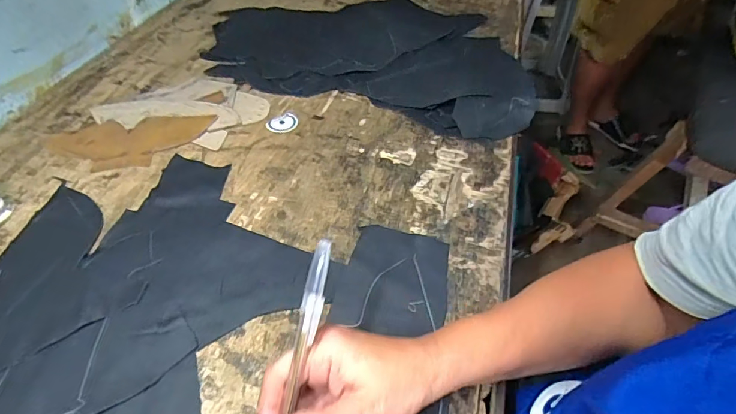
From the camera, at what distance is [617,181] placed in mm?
1507

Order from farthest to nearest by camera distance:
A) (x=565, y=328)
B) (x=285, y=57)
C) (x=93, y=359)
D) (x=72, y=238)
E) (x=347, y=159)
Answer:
(x=285, y=57)
(x=347, y=159)
(x=72, y=238)
(x=93, y=359)
(x=565, y=328)

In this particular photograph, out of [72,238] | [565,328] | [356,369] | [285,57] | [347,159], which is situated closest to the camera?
[356,369]

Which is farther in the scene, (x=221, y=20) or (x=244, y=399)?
(x=221, y=20)

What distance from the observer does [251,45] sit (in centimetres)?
66.6

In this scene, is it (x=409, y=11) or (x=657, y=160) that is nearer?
(x=409, y=11)

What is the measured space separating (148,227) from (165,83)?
27.2 cm

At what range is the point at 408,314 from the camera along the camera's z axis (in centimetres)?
36.5

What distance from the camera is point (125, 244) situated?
411 millimetres

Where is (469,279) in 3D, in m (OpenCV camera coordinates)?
(0.092, 0.066, 0.393)

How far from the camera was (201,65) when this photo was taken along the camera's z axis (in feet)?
2.078

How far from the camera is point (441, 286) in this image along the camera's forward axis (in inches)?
15.16

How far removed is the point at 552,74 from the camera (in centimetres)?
213.7

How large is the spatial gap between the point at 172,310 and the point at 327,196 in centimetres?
18.4

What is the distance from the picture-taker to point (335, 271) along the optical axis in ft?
1.285

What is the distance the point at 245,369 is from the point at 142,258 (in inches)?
6.02

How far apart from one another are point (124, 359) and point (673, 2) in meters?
1.514

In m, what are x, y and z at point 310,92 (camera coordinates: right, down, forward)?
(-0.080, -0.159, 0.596)

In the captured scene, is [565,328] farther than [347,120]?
No

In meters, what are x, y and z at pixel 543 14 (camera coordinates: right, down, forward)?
(0.907, -0.997, 2.217)

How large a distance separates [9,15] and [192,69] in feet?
0.705

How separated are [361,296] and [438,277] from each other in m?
0.074

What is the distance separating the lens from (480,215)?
0.444m
